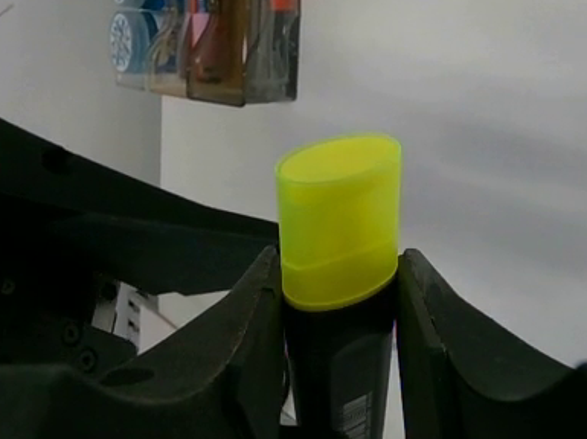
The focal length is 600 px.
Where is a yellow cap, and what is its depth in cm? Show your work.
Location: (337, 185)
Endpoints: (337, 139), (346, 305)
Apparent size = sqrt((346 - 337)**2 + (305 - 139)**2) = 166 px
Actual size ~ 3.3 cm
Distance = focal length * actual size / apparent size = 600 * 3.3 / 166 = 11.9 cm
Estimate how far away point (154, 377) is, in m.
0.072
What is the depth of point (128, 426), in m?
0.043
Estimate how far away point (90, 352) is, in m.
0.176
